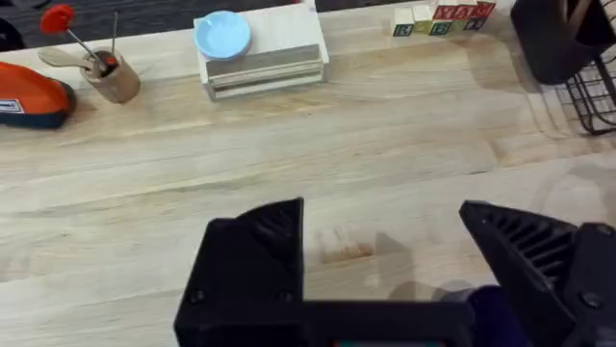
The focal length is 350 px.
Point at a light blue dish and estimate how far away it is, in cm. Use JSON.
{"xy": [221, 35], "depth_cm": 50.0}
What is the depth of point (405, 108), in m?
0.543
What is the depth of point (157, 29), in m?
1.404
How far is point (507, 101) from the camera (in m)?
0.549
